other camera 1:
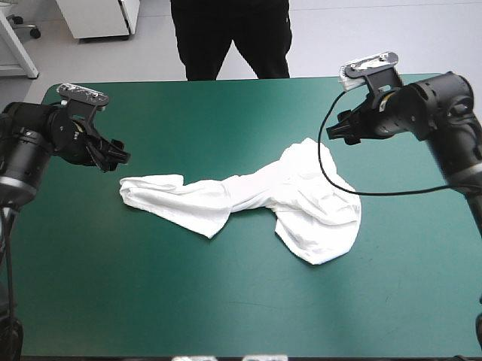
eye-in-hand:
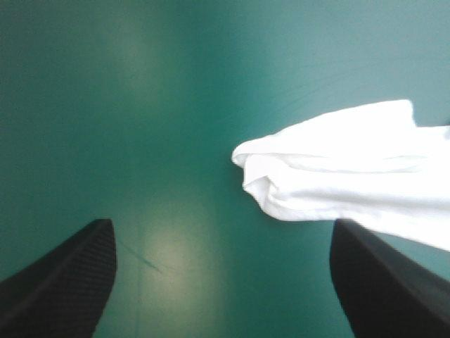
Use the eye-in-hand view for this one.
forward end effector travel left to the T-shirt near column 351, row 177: 157 millimeters
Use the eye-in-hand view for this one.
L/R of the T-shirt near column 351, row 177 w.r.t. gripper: right
